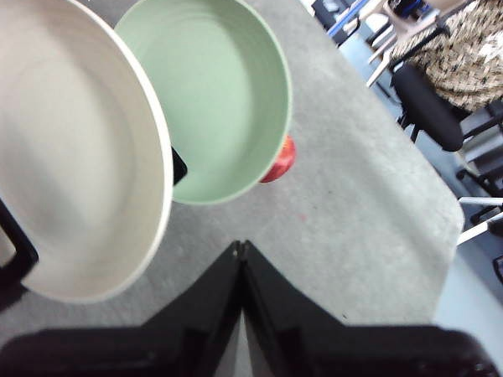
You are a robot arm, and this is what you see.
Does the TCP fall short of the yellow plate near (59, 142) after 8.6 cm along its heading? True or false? true
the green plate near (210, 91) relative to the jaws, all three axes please left by 2.9 cm, up by 2.1 cm, forward by 25.8 cm
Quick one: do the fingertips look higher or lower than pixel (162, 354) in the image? higher
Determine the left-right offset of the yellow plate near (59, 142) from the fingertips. left by 13.1 cm
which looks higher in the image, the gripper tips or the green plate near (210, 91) the green plate near (210, 91)
